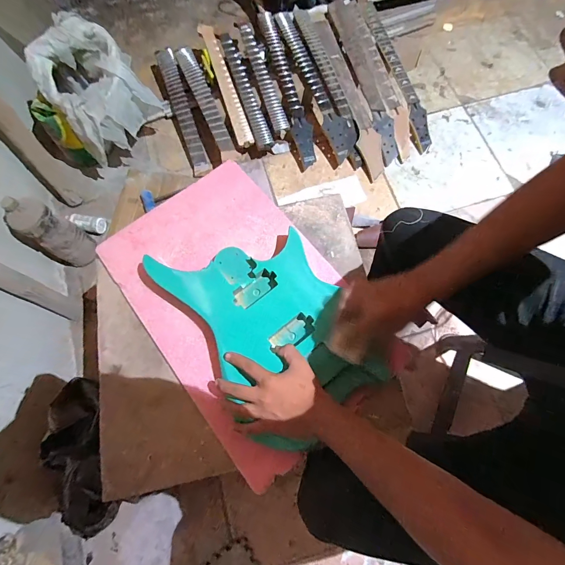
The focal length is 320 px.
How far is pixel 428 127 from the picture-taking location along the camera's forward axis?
1.160m

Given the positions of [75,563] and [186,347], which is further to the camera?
[75,563]

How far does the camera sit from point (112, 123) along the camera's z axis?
0.945 meters

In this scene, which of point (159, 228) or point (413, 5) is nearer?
point (159, 228)

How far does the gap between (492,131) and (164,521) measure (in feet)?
5.311

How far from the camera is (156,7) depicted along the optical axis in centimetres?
136.6

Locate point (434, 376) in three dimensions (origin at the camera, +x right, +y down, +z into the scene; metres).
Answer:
(0.440, 0.273, 0.929)

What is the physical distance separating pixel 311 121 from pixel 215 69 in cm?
38.7

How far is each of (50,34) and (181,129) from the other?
411 millimetres

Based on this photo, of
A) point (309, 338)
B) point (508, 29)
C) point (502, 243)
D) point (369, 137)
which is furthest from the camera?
point (508, 29)

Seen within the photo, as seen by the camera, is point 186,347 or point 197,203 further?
point 197,203

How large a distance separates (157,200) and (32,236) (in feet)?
1.220

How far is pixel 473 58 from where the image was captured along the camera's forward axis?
1267 mm

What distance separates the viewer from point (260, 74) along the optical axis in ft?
3.835

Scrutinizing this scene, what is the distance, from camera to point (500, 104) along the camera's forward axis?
1.197 metres

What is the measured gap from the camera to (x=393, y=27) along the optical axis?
1293 mm

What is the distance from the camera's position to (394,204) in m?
1.088

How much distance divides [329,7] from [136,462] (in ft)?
5.070

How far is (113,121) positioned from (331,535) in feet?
3.653

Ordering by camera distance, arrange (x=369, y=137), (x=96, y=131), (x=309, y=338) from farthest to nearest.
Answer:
1. (x=369, y=137)
2. (x=96, y=131)
3. (x=309, y=338)

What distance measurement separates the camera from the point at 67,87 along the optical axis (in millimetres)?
1048

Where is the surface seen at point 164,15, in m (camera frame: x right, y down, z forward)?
(-0.506, -1.141, 1.373)

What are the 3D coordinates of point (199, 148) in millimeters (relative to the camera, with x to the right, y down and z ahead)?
(-292, -471, 1130)
